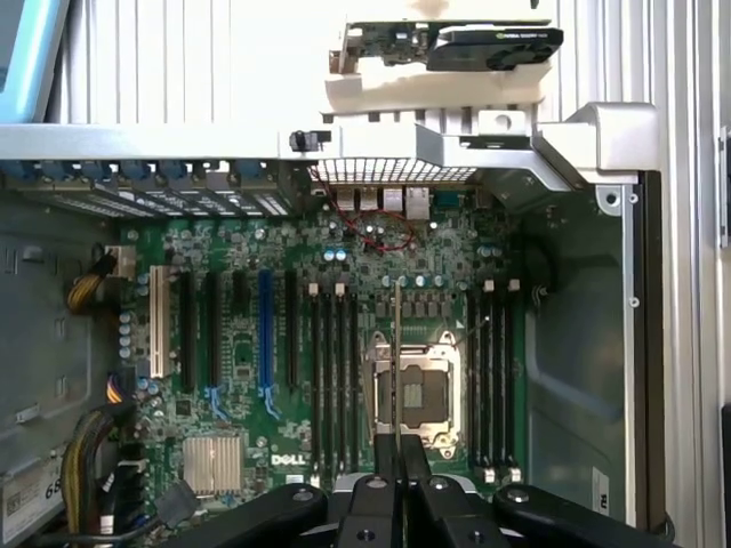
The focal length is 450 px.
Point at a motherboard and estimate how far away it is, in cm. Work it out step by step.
Location: (265, 328)
Edges: (122, 371), (522, 347)
Apparent size = √((522 − 122)² + (371 − 347)²) = 401 px
Real size ≈ 31.7 cm
Distance from the camera = focal length × real size / apparent size = 450 × 31.7 / 401 = 35.6 cm
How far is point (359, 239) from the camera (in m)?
0.362
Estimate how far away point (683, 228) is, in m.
0.391
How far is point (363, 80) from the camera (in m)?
0.365
